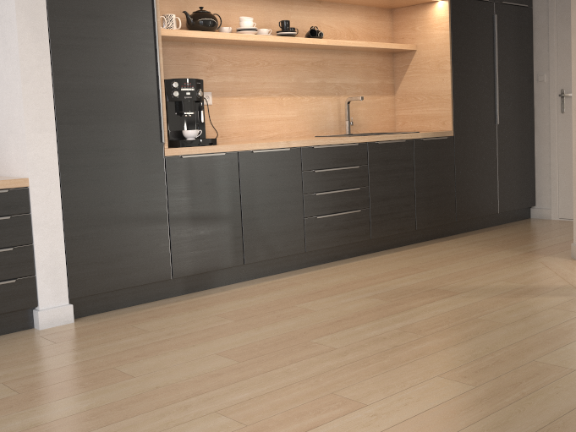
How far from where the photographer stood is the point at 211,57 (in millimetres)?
5058

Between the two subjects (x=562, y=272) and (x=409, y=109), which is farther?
(x=409, y=109)

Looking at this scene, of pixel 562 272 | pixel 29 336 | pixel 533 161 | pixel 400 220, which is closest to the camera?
pixel 29 336

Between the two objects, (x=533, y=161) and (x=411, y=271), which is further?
(x=533, y=161)

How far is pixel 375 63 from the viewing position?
6.09m

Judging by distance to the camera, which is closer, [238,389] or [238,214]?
[238,389]

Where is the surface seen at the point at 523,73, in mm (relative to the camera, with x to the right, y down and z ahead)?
(2075, -1255, 6462)

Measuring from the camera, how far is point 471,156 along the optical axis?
6.04m

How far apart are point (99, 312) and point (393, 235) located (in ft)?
7.69

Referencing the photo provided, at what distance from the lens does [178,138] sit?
4.42 metres

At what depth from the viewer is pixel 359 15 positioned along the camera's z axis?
5933 millimetres

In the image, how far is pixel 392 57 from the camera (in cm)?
622

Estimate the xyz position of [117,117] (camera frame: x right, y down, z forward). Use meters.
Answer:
(-0.89, -0.52, 4.01)

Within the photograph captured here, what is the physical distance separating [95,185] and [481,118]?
3.43 m

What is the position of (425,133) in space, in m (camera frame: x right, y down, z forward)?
(1.05, -0.63, 5.65)

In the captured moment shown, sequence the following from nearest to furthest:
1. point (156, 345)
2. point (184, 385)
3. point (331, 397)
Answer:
point (331, 397)
point (184, 385)
point (156, 345)

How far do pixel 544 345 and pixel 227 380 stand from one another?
131 cm

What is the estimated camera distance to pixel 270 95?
541 centimetres

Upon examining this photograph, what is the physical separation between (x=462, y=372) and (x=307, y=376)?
1.93ft

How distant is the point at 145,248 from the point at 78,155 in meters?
0.63

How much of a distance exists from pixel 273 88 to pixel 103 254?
199 cm

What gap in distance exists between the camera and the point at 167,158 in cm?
422

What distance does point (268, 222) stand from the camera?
471 centimetres
